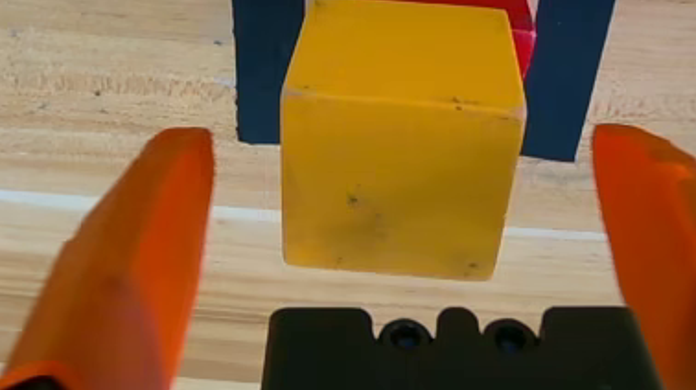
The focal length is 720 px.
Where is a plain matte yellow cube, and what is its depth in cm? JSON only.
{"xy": [402, 96], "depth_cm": 11.8}
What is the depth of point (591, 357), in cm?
7.6
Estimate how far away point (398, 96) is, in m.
0.12
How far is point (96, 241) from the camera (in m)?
0.10
